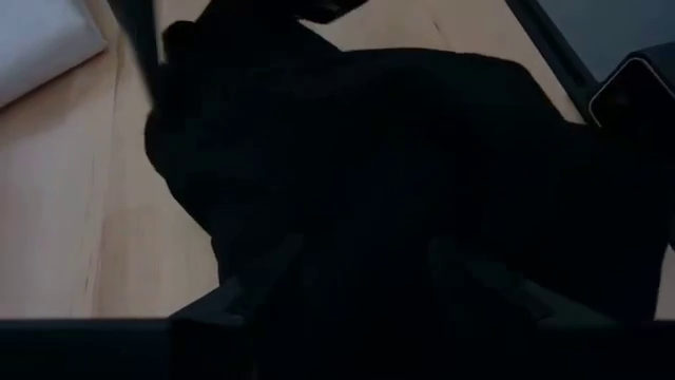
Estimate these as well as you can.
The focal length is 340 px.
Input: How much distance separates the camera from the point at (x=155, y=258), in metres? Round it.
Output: 0.23 m.
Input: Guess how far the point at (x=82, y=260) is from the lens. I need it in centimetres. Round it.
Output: 24 cm.
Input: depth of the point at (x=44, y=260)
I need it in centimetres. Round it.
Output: Roughly 25 cm.
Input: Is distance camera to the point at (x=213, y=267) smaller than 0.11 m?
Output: nope
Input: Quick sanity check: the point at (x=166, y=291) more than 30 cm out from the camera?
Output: nope
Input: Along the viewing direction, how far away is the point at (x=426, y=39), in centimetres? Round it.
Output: The camera is 27 cm from the point at (x=426, y=39).
